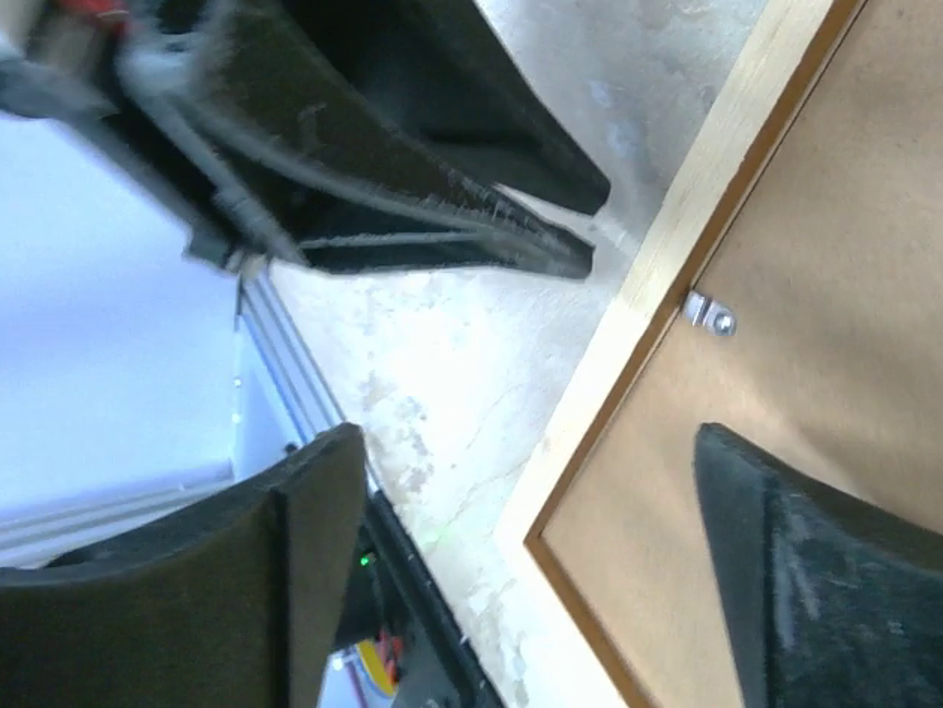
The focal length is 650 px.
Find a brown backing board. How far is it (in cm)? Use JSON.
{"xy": [933, 270], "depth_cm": 12.8}
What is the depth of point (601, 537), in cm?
22.1
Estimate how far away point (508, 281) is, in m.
0.257
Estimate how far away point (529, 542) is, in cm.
24.3
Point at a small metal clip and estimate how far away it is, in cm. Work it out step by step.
Position in the image: (708, 314)
Endpoints: (684, 303), (735, 327)
Size in pixels = sqrt((735 - 684)^2 + (327 - 303)^2) = 56 px
Real size: about 1.6 cm
Depth = focal length * real size / size in pixels = 650 * 1.6 / 56 = 18.6 cm
